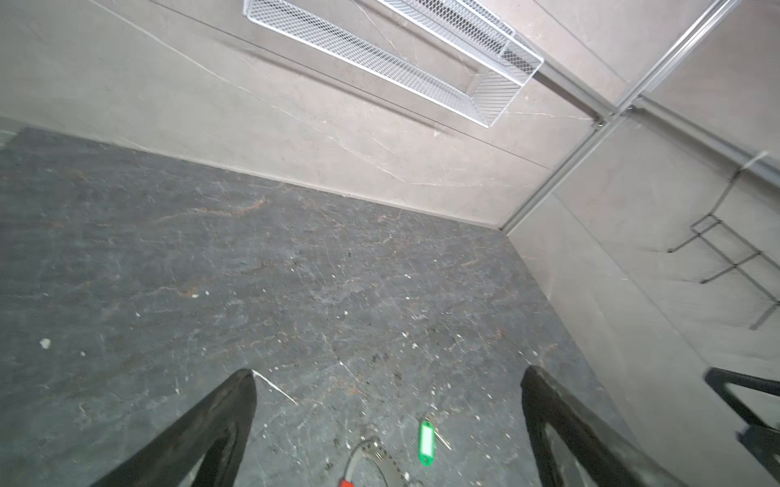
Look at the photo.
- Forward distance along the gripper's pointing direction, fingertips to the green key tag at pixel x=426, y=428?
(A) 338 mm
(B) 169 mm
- (B)
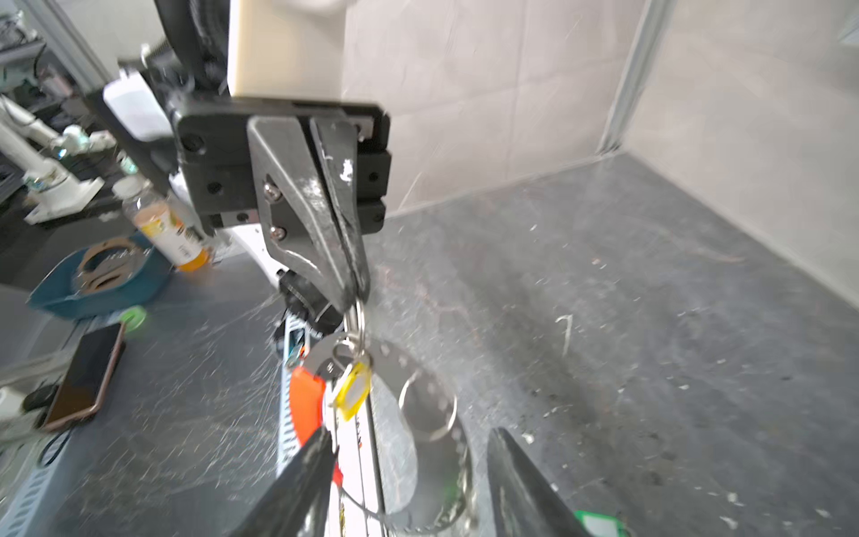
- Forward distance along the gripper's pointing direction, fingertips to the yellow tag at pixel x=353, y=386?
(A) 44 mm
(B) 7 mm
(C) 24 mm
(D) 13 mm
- (C)
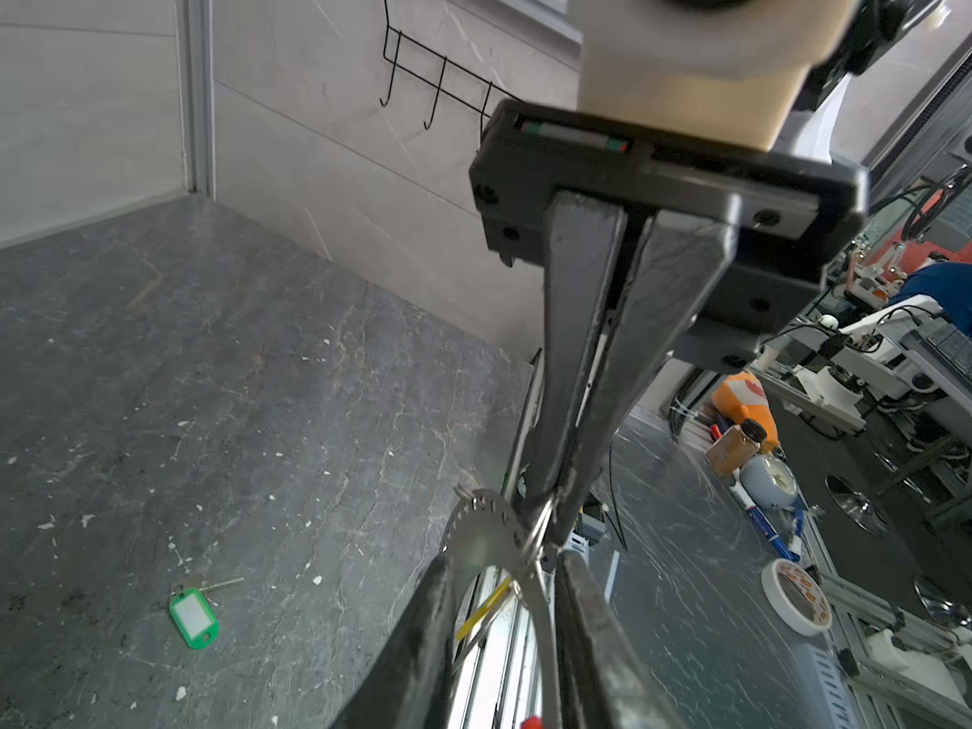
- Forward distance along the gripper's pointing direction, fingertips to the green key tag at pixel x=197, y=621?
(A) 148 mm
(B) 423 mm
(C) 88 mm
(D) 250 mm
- (A)
